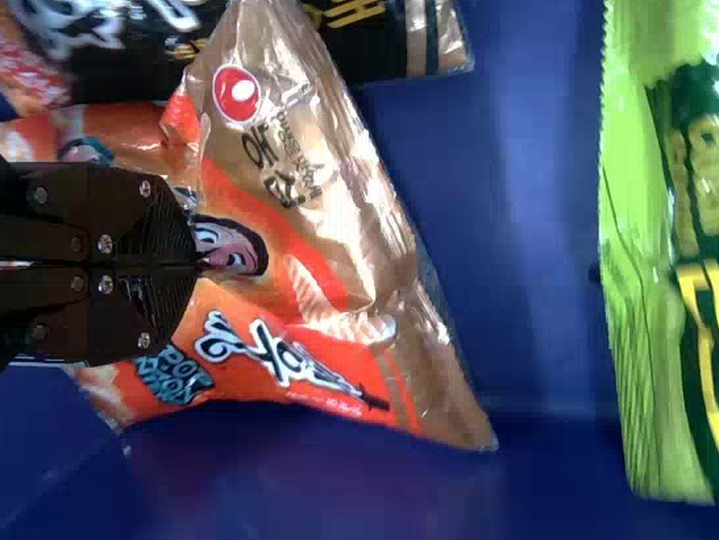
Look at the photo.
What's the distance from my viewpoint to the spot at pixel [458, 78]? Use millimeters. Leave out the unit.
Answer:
166
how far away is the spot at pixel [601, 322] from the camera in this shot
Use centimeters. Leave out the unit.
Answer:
18.1
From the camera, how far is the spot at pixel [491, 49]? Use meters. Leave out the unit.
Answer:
0.159
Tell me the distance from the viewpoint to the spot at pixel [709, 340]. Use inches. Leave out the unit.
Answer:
4.8
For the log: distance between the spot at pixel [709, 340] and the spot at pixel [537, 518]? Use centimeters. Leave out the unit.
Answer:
7.6
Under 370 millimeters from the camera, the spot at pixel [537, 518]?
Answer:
Yes.
